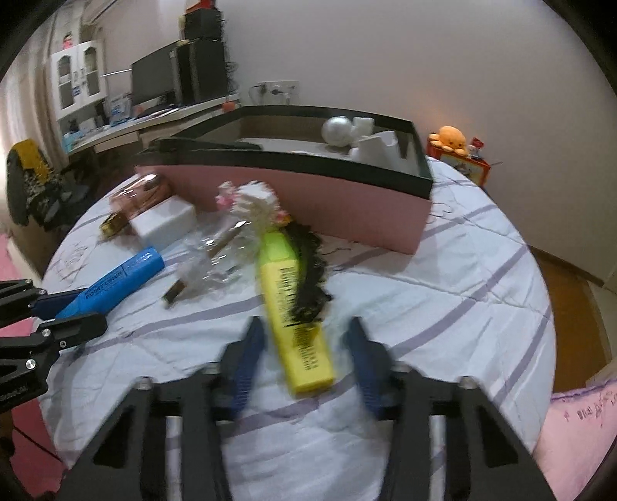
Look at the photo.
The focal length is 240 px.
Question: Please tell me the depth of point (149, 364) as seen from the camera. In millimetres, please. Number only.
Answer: 98

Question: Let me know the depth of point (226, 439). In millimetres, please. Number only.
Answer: 76

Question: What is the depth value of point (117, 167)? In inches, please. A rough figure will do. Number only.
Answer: 64

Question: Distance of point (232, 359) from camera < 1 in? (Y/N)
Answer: N.

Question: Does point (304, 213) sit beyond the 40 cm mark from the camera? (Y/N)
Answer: N.

